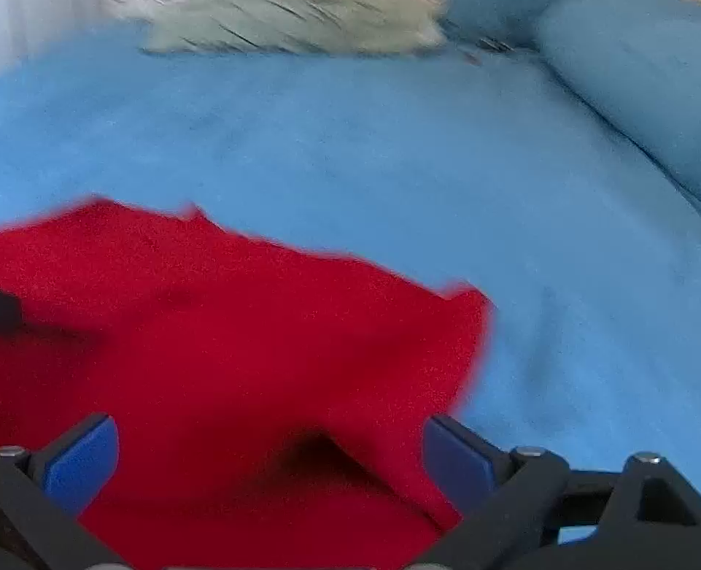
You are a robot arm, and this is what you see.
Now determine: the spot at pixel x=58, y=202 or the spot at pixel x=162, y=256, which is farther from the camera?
spot at pixel x=58, y=202
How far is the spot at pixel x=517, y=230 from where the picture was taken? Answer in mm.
365
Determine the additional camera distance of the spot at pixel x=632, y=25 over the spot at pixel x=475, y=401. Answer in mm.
372
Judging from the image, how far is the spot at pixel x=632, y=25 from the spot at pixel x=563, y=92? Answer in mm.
188
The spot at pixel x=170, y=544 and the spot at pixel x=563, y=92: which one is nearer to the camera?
spot at pixel x=170, y=544
